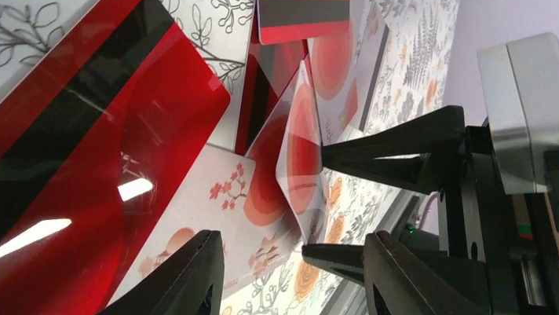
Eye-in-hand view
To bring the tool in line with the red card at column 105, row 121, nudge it left.
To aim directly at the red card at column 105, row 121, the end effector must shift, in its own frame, up.
